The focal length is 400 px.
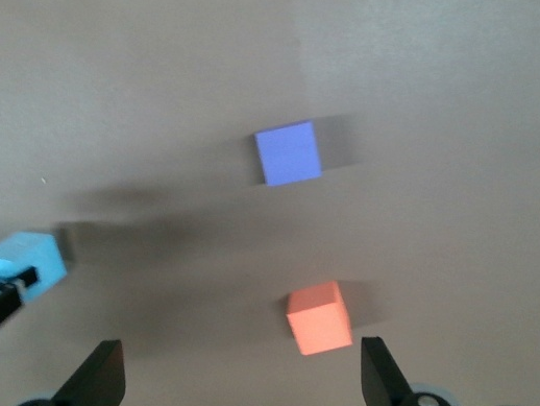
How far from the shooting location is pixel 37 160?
20.97 inches

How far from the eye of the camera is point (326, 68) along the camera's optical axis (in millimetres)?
461

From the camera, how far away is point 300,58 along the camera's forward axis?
0.46 m

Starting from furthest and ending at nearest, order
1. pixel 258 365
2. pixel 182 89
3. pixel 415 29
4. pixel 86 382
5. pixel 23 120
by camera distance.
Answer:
1. pixel 258 365
2. pixel 23 120
3. pixel 182 89
4. pixel 415 29
5. pixel 86 382

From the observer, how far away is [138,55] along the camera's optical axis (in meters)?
0.48

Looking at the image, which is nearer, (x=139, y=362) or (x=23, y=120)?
(x=23, y=120)

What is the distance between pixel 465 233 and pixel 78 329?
22.05 inches

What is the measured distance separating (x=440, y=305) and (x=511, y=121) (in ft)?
0.80

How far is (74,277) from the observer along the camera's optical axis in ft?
1.90

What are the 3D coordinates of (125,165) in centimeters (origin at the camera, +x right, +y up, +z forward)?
(-18.7, 4.9, 52.2)

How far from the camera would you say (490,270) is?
50.7 centimetres

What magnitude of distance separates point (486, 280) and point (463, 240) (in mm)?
63

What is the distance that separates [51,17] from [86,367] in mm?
493

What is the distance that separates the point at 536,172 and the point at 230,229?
0.37 m

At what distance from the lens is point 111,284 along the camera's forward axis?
57.5 cm

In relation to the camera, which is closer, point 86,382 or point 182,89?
point 86,382

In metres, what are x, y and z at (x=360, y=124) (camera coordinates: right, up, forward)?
(0.106, 0.092, 0.475)

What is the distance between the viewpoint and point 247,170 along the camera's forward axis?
0.51m

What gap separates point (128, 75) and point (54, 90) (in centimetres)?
10.2

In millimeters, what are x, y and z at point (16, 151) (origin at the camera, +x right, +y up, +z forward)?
(-339, 68, 532)

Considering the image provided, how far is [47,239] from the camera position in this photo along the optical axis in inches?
20.76

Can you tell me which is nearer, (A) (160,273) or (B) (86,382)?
(B) (86,382)

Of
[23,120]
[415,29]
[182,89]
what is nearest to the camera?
[415,29]
